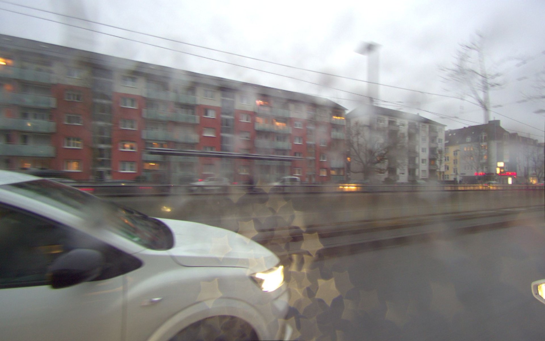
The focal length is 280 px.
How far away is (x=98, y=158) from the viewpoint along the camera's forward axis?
36.3 m

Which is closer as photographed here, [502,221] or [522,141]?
[502,221]

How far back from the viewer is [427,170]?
7138cm

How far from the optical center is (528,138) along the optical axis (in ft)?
131

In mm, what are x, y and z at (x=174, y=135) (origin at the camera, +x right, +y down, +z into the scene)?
(-13618, -4838, 38058)

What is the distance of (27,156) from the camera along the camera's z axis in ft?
103

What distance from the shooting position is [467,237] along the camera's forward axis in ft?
22.0

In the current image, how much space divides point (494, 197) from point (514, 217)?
98cm

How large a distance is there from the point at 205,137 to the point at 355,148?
3584 cm

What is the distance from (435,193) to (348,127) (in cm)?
4964

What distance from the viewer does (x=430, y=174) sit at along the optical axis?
226 ft

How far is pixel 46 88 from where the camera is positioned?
3219 cm

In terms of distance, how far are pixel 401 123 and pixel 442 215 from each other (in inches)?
2467

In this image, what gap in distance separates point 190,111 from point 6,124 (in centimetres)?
1977

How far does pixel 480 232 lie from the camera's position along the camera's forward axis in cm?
721

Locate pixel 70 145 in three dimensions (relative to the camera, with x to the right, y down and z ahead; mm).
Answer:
(-23663, -3028, 32359)

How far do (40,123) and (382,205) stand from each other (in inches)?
1479

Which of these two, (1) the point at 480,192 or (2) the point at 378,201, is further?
(1) the point at 480,192

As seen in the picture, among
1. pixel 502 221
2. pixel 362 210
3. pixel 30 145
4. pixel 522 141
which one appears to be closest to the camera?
pixel 362 210

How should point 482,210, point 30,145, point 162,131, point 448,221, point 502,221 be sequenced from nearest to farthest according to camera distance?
point 448,221, point 502,221, point 482,210, point 30,145, point 162,131

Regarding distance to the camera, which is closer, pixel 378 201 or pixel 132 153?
pixel 378 201

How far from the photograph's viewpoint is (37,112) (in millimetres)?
31740

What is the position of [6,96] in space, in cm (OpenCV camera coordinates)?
(-2826, -772, 2942)
